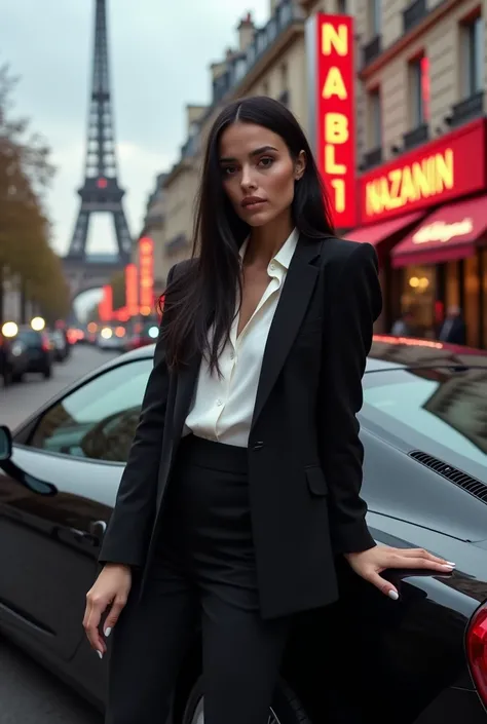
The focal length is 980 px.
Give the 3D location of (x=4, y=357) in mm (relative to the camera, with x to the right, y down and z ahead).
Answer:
(-5790, -100, 23797)

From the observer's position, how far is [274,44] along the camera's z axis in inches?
1241

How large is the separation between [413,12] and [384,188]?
11.7 feet

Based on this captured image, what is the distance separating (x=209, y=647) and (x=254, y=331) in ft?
1.93

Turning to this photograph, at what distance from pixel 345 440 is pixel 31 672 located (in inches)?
97.4

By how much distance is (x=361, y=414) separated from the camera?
2.51m

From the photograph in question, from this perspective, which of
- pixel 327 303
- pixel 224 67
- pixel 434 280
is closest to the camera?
pixel 327 303

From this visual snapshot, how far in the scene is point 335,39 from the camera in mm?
19656

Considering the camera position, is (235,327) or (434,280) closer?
(235,327)

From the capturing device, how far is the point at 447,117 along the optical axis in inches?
709

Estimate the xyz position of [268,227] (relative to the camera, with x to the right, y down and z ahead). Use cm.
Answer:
(5, -26, 193)

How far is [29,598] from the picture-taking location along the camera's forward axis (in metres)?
3.36

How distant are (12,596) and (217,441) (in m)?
2.00

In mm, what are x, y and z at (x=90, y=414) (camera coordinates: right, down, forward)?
(-558, 191, 3588)

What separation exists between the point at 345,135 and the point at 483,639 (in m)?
18.9

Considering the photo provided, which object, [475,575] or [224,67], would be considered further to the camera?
[224,67]

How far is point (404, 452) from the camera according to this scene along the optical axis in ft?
7.66

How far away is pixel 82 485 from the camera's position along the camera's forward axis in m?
3.04

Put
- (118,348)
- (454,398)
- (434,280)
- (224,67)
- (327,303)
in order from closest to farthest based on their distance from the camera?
(327,303), (454,398), (434,280), (224,67), (118,348)

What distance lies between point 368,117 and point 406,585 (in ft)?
74.7

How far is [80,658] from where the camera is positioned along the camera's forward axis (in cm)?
298

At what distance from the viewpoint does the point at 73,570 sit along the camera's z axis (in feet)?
9.66

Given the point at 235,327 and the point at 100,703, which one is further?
the point at 100,703
